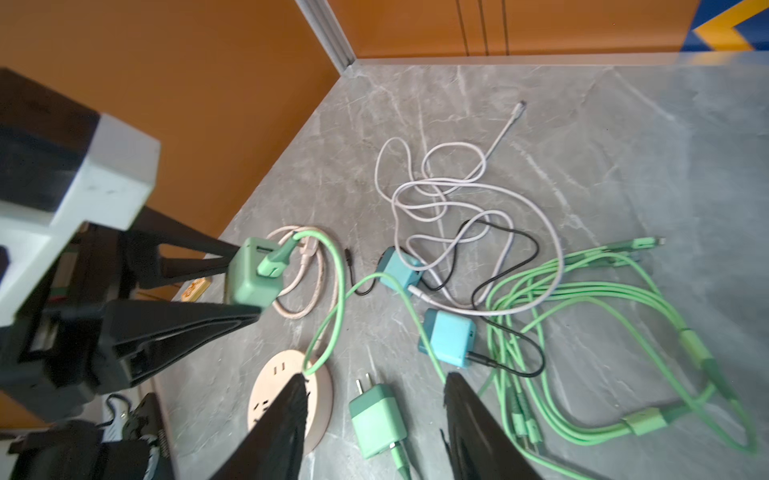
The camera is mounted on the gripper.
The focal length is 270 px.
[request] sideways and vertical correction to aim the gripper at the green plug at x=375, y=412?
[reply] 0.002 metres right, 0.165 metres down
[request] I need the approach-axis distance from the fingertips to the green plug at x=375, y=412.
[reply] approximately 0.091 metres
